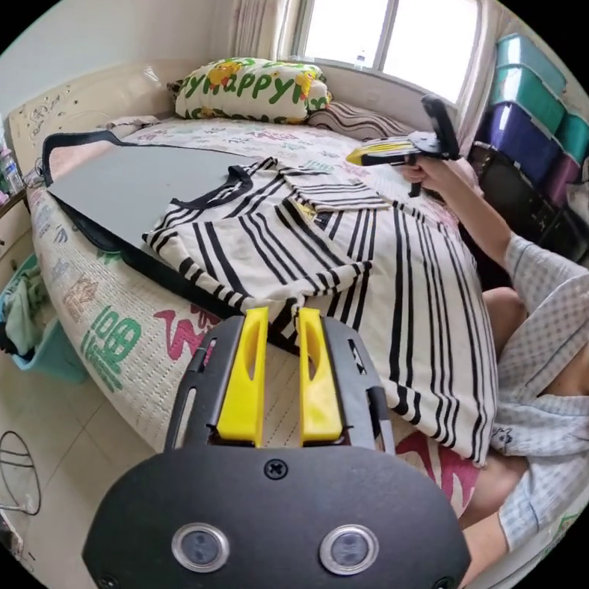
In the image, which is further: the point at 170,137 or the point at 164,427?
the point at 170,137

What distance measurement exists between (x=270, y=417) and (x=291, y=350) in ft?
0.237

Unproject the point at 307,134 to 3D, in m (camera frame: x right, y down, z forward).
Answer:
(0.080, -0.862, 0.942)

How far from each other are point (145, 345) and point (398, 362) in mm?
293

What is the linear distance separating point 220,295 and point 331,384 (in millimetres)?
188

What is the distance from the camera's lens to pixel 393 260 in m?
0.331

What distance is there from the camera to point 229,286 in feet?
0.793

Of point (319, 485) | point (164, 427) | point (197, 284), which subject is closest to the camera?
point (319, 485)

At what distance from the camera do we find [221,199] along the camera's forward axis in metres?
0.353

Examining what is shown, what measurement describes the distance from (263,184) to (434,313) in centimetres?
41.8

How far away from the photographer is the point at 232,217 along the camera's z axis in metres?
0.338

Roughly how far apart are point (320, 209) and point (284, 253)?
0.473 ft

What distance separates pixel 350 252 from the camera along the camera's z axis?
0.321 meters

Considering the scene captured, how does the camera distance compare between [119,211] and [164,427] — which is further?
[119,211]

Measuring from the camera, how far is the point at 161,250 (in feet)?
0.819

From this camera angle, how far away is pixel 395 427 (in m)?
0.180

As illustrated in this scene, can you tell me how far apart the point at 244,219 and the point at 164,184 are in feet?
0.878

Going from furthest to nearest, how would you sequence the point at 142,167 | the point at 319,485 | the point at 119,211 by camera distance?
the point at 142,167, the point at 119,211, the point at 319,485

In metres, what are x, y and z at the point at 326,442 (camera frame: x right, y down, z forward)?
(0.011, 0.049, 0.059)

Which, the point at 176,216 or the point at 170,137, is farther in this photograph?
the point at 170,137

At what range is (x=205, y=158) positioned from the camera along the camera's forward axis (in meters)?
0.522

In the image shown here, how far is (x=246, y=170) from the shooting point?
0.441m

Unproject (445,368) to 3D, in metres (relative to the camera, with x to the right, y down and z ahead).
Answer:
(0.201, 0.095, 0.225)
